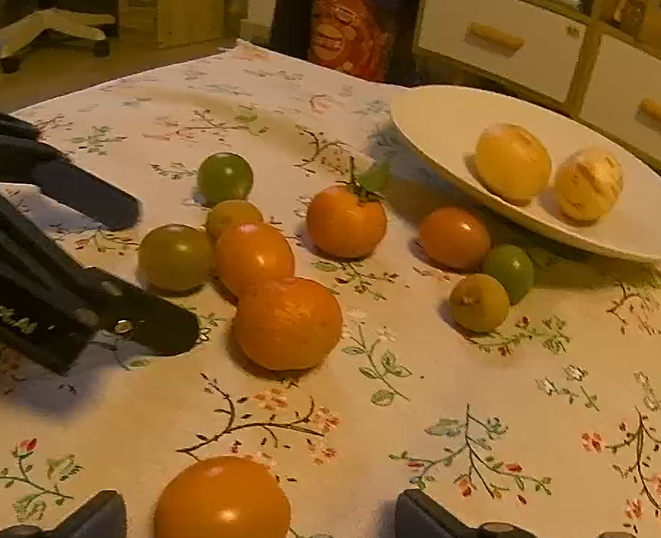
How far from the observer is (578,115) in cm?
105.6

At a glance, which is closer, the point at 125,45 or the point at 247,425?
the point at 247,425

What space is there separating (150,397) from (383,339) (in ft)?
0.32

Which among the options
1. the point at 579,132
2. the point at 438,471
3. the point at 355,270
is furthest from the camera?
the point at 579,132

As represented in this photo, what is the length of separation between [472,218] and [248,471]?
0.18 m

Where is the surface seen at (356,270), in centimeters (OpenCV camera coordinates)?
(1.2, 0.1, 26.4)

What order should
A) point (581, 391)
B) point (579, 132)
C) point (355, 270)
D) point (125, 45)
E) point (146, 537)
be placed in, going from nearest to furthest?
point (146, 537), point (581, 391), point (355, 270), point (579, 132), point (125, 45)

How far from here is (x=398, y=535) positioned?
0.13 metres

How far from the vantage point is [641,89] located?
94.1cm

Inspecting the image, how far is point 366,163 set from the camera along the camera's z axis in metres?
0.33

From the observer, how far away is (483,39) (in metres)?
1.11

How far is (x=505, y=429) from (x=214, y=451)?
0.345 ft

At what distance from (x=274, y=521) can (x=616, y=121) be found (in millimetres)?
1132

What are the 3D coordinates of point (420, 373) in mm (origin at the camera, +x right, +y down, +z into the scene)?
(36, 40, 213)

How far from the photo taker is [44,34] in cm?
169.3

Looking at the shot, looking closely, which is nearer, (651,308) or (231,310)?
(231,310)

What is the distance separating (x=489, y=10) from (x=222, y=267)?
1.09 meters

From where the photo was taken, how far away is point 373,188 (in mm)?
261

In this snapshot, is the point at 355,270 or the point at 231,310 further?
the point at 355,270

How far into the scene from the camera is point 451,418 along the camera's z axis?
0.633 ft

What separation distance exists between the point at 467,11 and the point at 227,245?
1.10 meters

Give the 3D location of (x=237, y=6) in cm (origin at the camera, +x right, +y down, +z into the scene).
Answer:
(-30.5, -98.4, 186.3)

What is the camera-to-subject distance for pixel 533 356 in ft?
0.74
